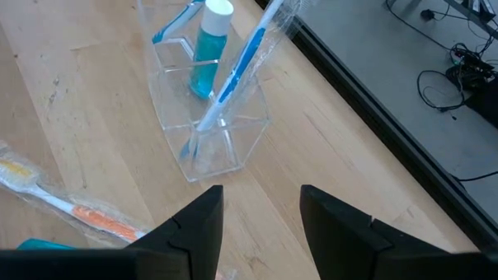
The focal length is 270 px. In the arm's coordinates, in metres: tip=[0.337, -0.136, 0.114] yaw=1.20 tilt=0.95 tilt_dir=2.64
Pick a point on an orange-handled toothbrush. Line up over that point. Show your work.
Orange-handled toothbrush: pixel (61, 198)
Going straight down, the gripper lands at: (223, 254)
Gap right in the picture: about -0.125 m
Gap up in the picture: about 0.034 m
Picture right, in the arm's axes = (cos(yaw), sin(yaw)) = (cos(1.20), sin(1.20)) = (0.362, 0.932)
Picture up, in the arm's axes = (-sin(yaw), cos(yaw)) = (-0.932, 0.362)
Move = gap right * picture right + gap up * picture up = -0.125 * (0.362, 0.932) + 0.034 * (-0.932, 0.362) = (-0.077, -0.104) m
Target = tip + move = (0.337, -0.136) + (-0.077, -0.104) = (0.260, -0.240) m
Distance to move = sqrt((-0.077)^2 + (-0.104)^2) = 0.129 m
Lined up to begin with (within 0.02 m)? 0.129 >= 0.02, so no
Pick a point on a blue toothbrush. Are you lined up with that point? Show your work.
Blue toothbrush: pixel (238, 70)
Going straight down, the gripper lands at: (223, 254)
Gap right in the picture: about -0.003 m
Gap up in the picture: about 0.112 m
Picture right, in the arm's axes = (cos(yaw), sin(yaw)) = (cos(1.20), sin(1.20)) = (0.362, 0.932)
Picture up, in the arm's axes = (-sin(yaw), cos(yaw)) = (-0.932, 0.362)
Move = gap right * picture right + gap up * picture up = -0.003 * (0.362, 0.932) + 0.112 * (-0.932, 0.362) = (-0.105, 0.038) m
Target = tip + move = (0.337, -0.136) + (-0.105, 0.038) = (0.232, -0.098) m
Distance to move = sqrt((-0.105)^2 + 0.038^2) = 0.112 m
Lined up (within 0.02 m)? 0.112 >= 0.02, so no
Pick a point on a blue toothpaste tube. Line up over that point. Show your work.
Blue toothpaste tube: pixel (209, 54)
Going straight down, the gripper lands at: (223, 254)
Gap right in the picture: about -0.025 m
Gap up in the picture: about 0.147 m
Picture right, in the arm's axes = (cos(yaw), sin(yaw)) = (cos(1.20), sin(1.20)) = (0.362, 0.932)
Picture up, in the arm's axes = (-sin(yaw), cos(yaw)) = (-0.932, 0.362)
Move = gap right * picture right + gap up * picture up = -0.025 * (0.362, 0.932) + 0.147 * (-0.932, 0.362) = (-0.146, 0.030) m
Target = tip + move = (0.337, -0.136) + (-0.146, 0.030) = (0.191, -0.106) m
Distance to move = sqrt((-0.146)^2 + 0.030^2) = 0.149 m
Lined up to begin with (within 0.02 m)? 0.149 >= 0.02, so no
